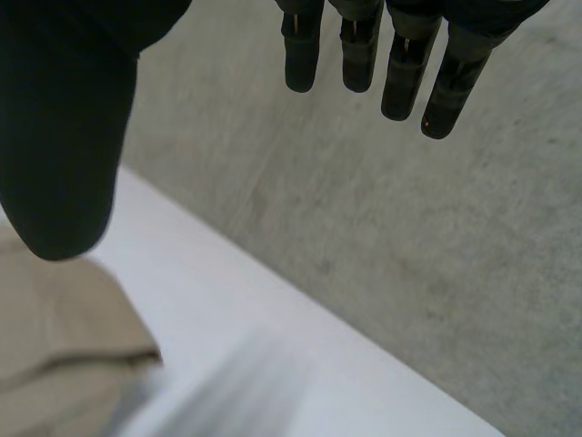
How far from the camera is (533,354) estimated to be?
1.932 ft

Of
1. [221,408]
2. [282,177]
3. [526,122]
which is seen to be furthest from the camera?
[282,177]

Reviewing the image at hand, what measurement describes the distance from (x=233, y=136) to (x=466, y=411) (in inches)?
26.07

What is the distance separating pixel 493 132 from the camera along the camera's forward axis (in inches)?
22.21

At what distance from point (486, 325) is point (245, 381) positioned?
42.9 centimetres

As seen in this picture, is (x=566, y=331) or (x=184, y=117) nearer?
(x=566, y=331)

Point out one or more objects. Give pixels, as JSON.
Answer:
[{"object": "shorts", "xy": [65, 345]}]

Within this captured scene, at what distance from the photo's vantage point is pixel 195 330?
46.8 cm

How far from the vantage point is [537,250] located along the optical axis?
56.6 centimetres

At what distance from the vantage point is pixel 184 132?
75.4cm

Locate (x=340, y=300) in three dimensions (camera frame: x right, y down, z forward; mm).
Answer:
(101, 164, 688)

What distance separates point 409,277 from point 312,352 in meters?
0.226

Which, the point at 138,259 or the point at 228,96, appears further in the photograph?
the point at 228,96

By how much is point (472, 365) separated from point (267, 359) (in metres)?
0.383

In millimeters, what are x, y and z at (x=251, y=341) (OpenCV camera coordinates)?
(-51, 177, 502)

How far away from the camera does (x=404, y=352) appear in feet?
2.162

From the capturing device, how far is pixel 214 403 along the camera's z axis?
384 millimetres

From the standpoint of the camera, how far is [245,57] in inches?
26.95
